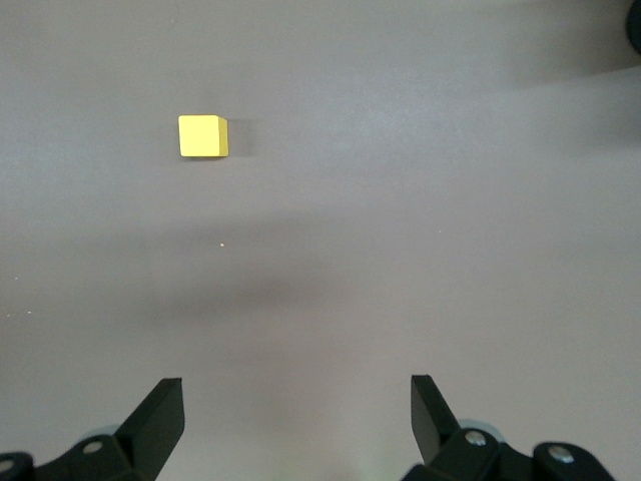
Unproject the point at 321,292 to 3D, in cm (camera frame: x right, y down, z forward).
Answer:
(-0.3, 7.3, 56.9)

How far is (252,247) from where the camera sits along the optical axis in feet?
1.828

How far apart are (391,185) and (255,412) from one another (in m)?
0.406

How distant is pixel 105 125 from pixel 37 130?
0.095 m

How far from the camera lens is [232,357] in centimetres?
59.1

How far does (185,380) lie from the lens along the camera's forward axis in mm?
598

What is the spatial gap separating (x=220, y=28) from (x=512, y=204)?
1.511ft

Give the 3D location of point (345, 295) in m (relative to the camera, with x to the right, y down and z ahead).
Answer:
(0.032, 0.078, 0.570)

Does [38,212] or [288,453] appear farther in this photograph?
[288,453]

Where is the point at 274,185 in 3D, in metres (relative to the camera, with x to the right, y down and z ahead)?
(-0.067, -0.078, 0.540)

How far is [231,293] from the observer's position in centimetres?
57.0

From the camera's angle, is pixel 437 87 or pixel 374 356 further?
pixel 374 356

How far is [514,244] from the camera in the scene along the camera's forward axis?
553mm

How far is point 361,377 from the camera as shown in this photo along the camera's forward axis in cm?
59.5

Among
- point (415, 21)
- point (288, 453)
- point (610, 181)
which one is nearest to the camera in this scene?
point (415, 21)

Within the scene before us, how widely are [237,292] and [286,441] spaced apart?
0.260m

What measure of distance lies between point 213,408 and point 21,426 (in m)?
0.313

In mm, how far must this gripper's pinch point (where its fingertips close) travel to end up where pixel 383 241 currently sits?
407

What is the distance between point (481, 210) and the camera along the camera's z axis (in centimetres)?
54.4

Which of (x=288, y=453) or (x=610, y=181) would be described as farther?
(x=288, y=453)

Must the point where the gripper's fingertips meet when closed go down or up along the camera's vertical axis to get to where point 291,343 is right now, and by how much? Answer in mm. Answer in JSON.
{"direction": "down", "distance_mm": 93}

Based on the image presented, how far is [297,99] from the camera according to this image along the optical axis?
0.518 m

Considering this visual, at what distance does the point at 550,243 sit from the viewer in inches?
21.74

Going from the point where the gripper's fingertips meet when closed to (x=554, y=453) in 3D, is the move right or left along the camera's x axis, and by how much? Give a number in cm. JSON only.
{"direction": "right", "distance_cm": 6.9}

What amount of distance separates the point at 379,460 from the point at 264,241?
0.402 m

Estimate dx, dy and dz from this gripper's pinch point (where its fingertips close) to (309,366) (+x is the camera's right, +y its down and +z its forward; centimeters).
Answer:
(-0.9, 13.0, 42.8)

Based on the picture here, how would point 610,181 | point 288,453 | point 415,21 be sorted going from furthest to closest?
point 288,453 → point 610,181 → point 415,21
